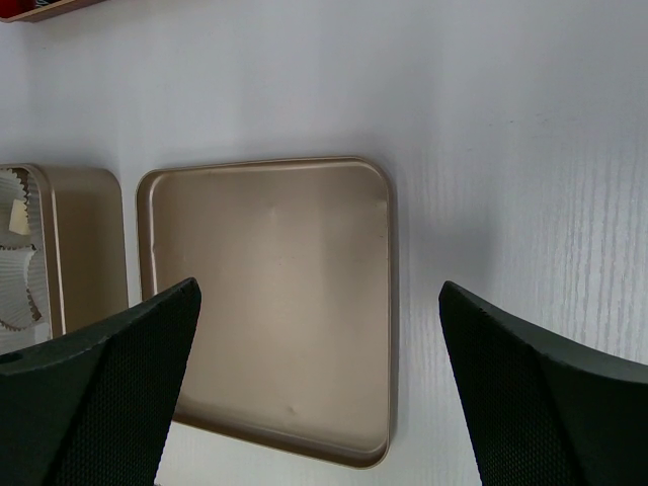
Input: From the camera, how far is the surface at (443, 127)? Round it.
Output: That's 21 centimetres.
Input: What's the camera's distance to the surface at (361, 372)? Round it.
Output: The depth is 24 centimetres.
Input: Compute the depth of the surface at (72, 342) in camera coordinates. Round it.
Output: Roughly 9 centimetres from the viewpoint.
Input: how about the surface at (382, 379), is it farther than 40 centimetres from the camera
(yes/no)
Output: no
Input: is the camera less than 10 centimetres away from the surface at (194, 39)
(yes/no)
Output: no
